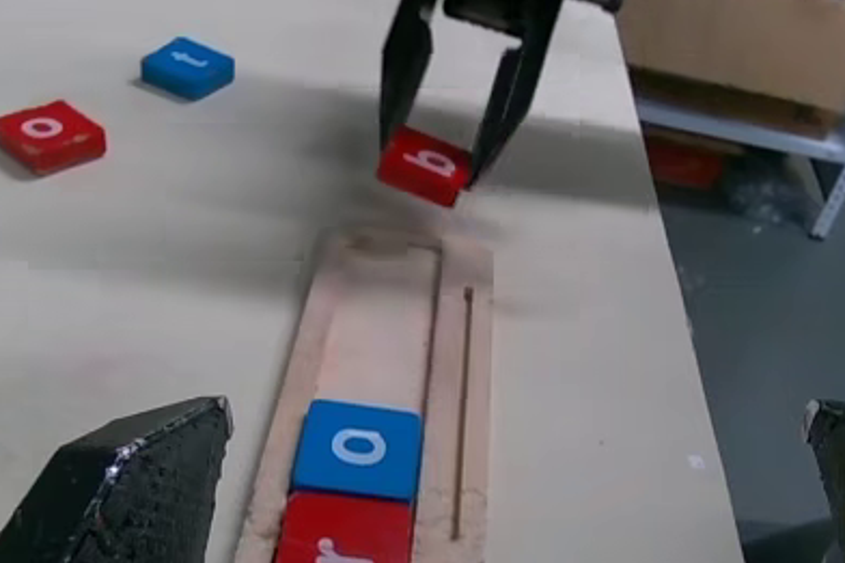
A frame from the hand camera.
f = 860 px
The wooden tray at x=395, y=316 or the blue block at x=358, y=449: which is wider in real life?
the wooden tray
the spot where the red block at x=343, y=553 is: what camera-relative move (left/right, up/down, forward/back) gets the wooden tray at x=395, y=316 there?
left 9 millimeters, down 64 millimeters, back 80 millimeters
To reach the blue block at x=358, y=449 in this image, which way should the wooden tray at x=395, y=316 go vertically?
down
